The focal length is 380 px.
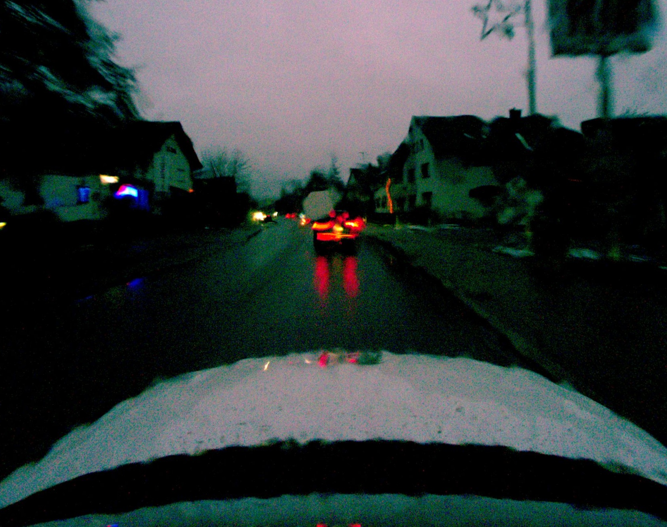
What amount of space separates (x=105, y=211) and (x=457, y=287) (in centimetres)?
2744

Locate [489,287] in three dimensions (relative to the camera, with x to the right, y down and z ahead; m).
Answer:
(2.89, 0.43, 7.07)

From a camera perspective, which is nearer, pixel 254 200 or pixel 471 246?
pixel 471 246

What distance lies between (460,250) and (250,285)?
729cm

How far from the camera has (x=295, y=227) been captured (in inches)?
1539

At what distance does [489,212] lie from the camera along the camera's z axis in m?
35.0

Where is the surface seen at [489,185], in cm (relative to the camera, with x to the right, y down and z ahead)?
(1472, -723, 3470)

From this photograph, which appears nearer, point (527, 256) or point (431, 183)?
point (527, 256)

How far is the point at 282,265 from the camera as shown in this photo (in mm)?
11091

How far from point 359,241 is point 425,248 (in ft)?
9.62

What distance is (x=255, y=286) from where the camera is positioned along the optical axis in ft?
27.0

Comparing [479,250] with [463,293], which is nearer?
[463,293]

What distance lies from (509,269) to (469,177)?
28.5 meters

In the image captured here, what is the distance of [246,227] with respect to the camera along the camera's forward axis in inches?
1846

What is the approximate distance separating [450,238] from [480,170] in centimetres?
1994

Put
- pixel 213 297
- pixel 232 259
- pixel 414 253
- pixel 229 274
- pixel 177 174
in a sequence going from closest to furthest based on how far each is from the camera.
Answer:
pixel 213 297 < pixel 229 274 < pixel 414 253 < pixel 232 259 < pixel 177 174

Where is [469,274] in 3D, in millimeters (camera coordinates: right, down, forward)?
(2908, 224, 8116)

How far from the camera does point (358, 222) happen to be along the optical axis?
51.2ft

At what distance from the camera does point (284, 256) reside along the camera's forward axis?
13572 millimetres

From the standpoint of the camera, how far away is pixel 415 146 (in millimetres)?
39119

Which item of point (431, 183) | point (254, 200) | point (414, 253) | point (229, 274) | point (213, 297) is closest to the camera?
point (213, 297)

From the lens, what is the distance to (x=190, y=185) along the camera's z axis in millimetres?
44646

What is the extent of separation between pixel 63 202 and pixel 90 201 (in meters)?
7.26
